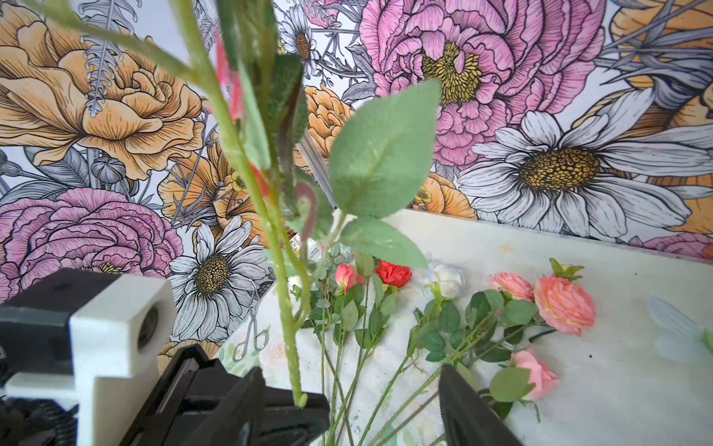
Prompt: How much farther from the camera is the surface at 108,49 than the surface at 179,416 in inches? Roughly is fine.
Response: 13

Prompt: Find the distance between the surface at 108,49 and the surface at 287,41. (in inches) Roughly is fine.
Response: 13

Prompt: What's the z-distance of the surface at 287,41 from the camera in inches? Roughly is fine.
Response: 22

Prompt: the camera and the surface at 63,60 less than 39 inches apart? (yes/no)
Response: Yes.

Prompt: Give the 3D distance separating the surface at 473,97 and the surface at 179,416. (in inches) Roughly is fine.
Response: 20

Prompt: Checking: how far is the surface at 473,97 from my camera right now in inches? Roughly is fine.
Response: 16

